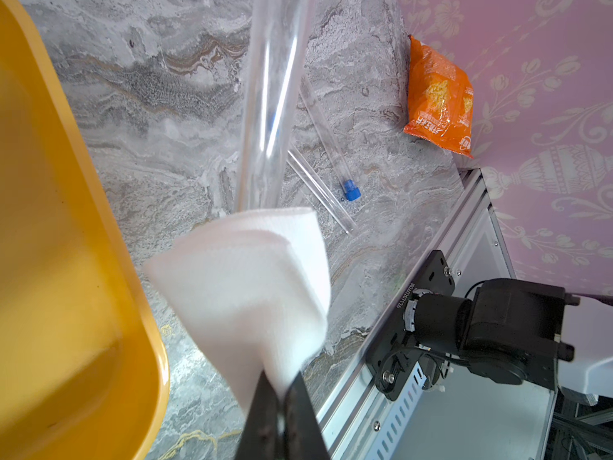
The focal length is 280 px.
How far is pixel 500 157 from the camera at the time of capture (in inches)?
20.69

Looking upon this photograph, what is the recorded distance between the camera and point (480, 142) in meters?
0.53

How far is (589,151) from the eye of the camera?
45.0 centimetres

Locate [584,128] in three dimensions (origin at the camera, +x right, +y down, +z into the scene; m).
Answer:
(0.397, -0.138, 0.439)

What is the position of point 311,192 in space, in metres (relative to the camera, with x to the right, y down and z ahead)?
(0.003, -0.037, 0.294)

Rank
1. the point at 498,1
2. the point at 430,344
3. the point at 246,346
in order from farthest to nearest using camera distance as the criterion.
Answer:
the point at 498,1 > the point at 430,344 > the point at 246,346

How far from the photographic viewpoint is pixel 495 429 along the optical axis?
1.738 feet

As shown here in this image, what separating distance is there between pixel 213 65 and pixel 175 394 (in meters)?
0.25

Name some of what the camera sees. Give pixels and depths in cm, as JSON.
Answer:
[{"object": "orange packet", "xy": [439, 102], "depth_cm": 38.0}]

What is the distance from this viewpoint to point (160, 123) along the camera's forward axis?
203mm

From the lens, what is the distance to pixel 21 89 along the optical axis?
0.483 feet

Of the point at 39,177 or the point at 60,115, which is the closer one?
the point at 60,115

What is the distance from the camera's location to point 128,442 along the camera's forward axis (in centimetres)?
13.7

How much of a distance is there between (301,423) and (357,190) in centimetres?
26.8

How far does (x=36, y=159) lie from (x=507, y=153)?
2.060 feet

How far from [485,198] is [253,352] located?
59.7cm

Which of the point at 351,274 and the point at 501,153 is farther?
the point at 501,153

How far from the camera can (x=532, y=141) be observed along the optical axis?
1.589 ft
